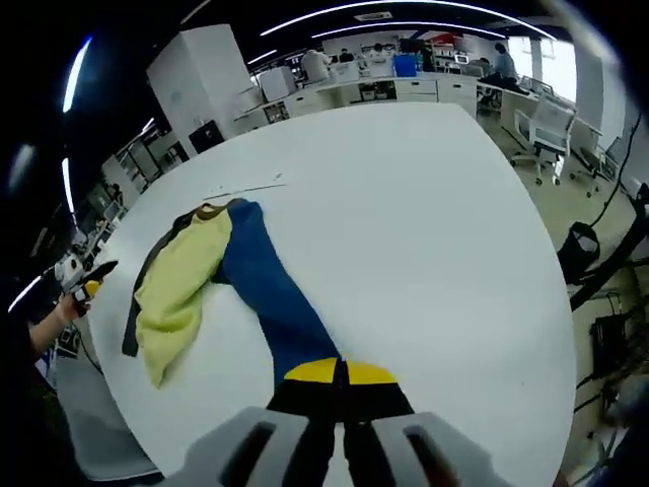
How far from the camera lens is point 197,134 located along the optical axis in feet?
6.43

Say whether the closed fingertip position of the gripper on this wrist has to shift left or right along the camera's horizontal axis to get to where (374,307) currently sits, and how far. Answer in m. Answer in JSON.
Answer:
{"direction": "right", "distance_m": 0.025}

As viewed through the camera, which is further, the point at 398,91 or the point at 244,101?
the point at 244,101

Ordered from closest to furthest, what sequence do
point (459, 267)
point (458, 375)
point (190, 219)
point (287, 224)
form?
1. point (458, 375)
2. point (459, 267)
3. point (287, 224)
4. point (190, 219)

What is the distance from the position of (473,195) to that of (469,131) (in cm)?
30.9

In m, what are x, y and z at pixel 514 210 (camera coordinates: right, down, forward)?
(0.254, -0.070, 0.223)

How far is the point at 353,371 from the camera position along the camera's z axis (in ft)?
0.30

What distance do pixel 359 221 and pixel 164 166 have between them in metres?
6.33

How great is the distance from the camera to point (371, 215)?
280 millimetres

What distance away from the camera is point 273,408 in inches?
2.38

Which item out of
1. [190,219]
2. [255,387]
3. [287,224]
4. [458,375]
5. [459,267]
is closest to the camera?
[458,375]

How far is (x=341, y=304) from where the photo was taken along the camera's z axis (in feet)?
0.69

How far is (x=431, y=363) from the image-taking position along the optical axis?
154mm

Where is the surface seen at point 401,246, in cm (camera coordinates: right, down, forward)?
(7.3, -1.6, 23.7)

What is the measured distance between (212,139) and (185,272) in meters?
2.71

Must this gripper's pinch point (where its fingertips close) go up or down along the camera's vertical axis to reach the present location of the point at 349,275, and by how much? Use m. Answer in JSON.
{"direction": "up", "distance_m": 0.038}

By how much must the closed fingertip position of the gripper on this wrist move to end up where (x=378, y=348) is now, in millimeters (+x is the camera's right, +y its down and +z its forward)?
(25, 23, 47)

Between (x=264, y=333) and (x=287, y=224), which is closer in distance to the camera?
(x=264, y=333)

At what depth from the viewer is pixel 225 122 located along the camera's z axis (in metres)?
2.08

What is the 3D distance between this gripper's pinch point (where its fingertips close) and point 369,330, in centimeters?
6.3

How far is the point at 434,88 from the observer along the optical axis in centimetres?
132.3

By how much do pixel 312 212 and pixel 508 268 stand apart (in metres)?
0.27

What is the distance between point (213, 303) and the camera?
25.3 cm

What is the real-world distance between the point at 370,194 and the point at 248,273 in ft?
0.68

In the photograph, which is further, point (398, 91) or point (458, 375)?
point (398, 91)

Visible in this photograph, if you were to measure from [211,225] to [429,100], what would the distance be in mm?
2087

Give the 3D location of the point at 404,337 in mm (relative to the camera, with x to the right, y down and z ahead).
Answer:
(60, 69, 175)
